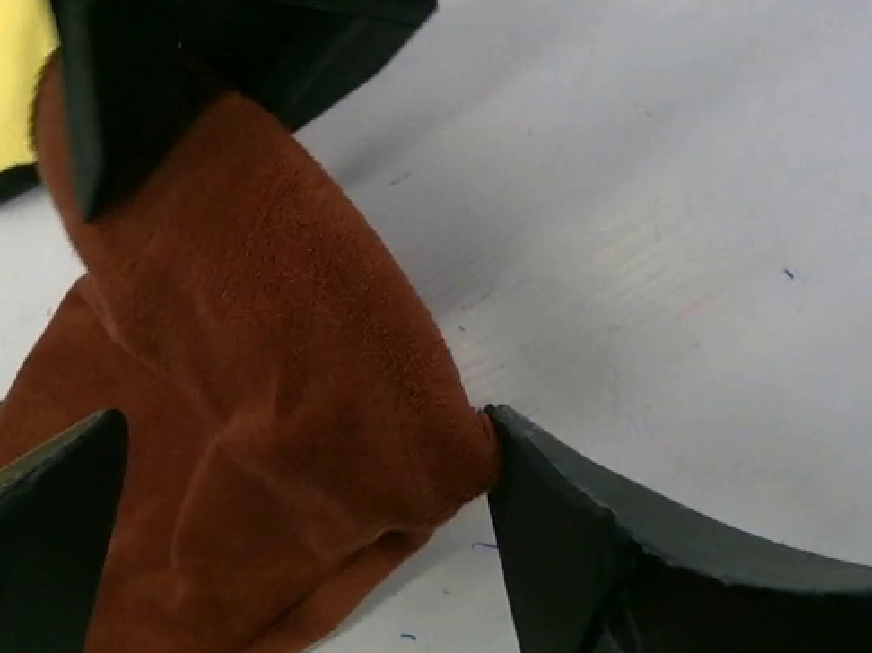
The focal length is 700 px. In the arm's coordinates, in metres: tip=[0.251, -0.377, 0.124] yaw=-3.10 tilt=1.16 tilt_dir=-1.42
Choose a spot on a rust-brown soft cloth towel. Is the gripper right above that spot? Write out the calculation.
Rust-brown soft cloth towel: pixel (270, 354)
Where the gripper would land: (305, 420)
Gap right in the picture ≈ -0.009 m
Gap up in the picture ≈ 0.015 m
Picture right, in the arm's axes = (cos(yaw), sin(yaw)) = (cos(-3.10), sin(-3.10)) = (-0.999, -0.042)
Picture up, in the arm's axes = (-sin(yaw), cos(yaw)) = (0.042, -0.999)
Move = gap right × picture right + gap up × picture up = -0.009 × (-0.999, -0.042) + 0.015 × (0.042, -0.999) = (0.010, -0.015) m
New position = tip + move = (0.251, -0.377) + (0.010, -0.015) = (0.261, -0.392) m
Distance to move = √(0.010² + (-0.015)²) = 0.018 m
Lined up (within 0.02 m)? 0.018 < 0.02, so yes
